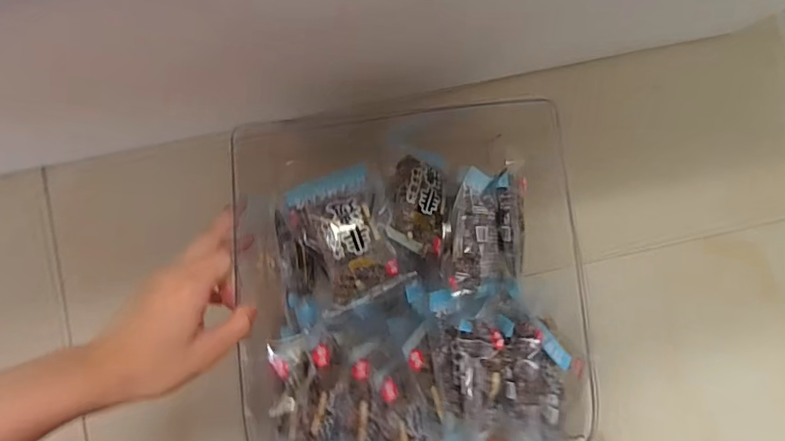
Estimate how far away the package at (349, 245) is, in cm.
42.1
